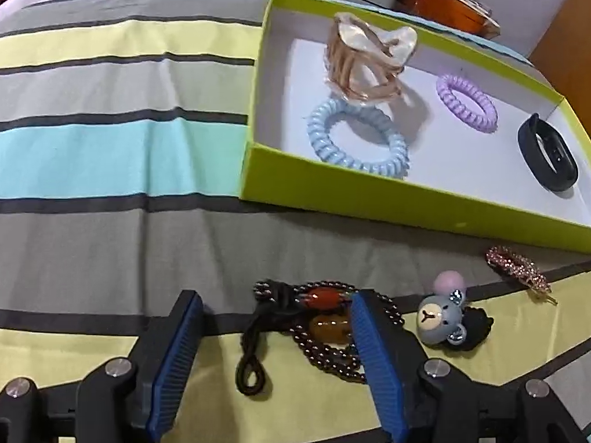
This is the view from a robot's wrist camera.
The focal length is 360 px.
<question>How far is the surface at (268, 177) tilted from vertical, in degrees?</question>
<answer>1 deg</answer>
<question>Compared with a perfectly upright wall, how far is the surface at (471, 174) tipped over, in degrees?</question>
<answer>89 deg</answer>
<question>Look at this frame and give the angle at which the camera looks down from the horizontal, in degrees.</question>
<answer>57 deg</answer>
